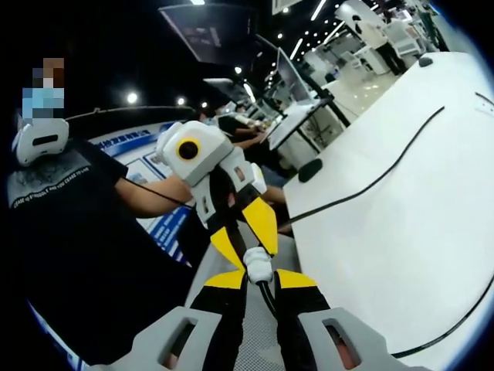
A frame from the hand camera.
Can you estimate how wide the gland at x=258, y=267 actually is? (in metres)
0.019

